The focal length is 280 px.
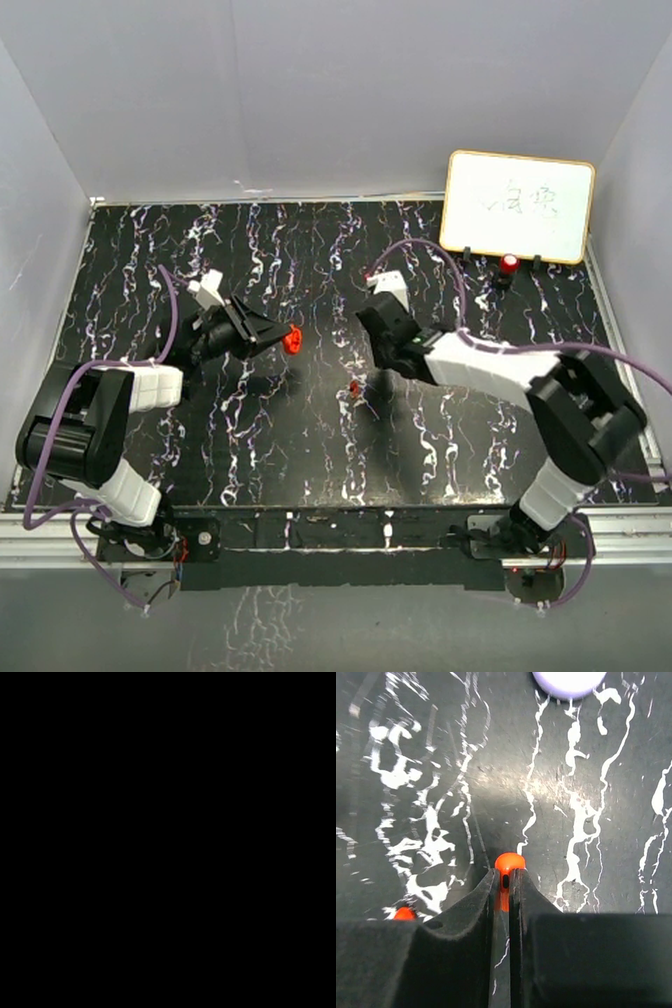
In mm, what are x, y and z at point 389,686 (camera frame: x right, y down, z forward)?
(-73, -97, 179)

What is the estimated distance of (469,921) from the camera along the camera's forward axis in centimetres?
7.7

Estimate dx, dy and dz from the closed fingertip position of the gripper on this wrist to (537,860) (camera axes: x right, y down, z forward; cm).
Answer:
(2.2, -0.4, 4.4)

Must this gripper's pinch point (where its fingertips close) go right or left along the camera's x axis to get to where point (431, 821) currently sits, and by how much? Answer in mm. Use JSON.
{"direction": "left", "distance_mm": 50}

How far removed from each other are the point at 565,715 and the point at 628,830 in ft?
0.300

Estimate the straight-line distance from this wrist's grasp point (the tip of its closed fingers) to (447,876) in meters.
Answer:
0.061

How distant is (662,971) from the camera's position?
0.029 m

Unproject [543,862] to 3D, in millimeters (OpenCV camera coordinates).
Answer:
(28, 16, 193)

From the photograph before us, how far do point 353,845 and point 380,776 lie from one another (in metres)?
0.050

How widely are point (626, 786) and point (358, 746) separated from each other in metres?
0.181

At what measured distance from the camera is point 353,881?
0.193m

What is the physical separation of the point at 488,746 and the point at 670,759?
12.8 centimetres

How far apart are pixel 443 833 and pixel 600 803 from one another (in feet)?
0.362

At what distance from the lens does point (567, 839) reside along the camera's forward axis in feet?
0.629

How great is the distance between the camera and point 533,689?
0.591ft

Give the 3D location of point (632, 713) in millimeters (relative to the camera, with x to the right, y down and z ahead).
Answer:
(88, -86, 182)

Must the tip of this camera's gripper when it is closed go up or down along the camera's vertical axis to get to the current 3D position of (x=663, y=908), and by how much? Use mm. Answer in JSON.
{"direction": "down", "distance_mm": 34}

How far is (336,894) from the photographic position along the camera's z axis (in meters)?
0.194

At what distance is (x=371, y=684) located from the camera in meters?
0.179

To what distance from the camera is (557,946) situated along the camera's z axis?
0.108 feet

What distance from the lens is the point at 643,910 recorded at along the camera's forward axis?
0.651ft

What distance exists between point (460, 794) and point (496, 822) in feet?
0.099
